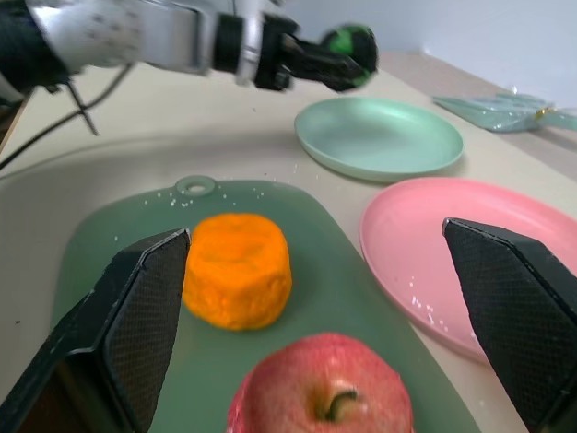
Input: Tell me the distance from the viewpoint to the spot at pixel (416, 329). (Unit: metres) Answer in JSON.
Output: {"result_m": 0.235}
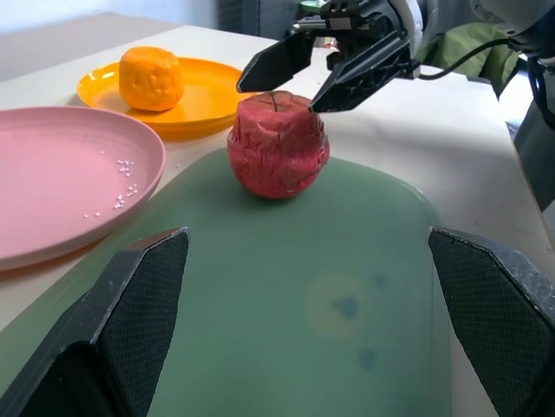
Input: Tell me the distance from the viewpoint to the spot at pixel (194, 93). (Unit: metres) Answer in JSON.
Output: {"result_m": 0.426}
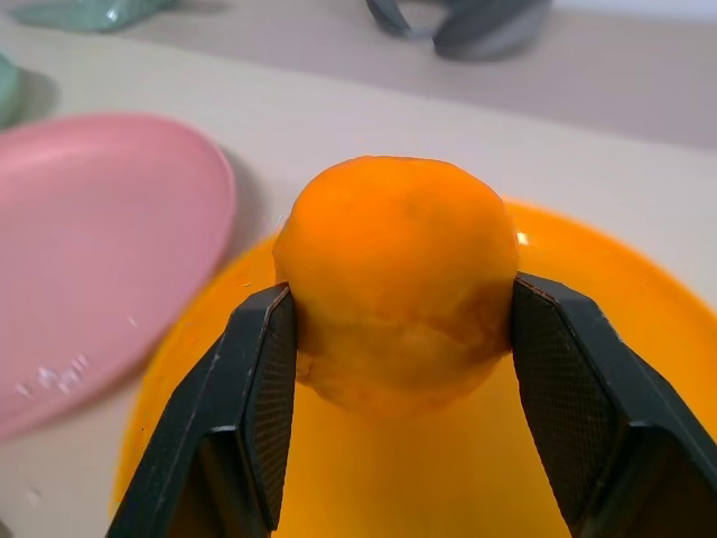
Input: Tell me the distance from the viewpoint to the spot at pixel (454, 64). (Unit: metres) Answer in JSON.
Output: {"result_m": 0.352}
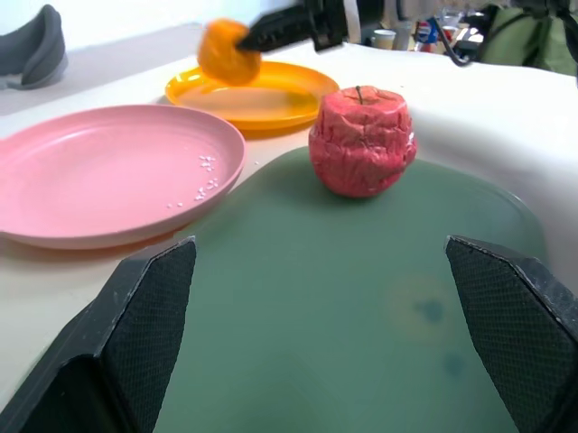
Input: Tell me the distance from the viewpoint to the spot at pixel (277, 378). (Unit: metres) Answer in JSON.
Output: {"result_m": 0.155}
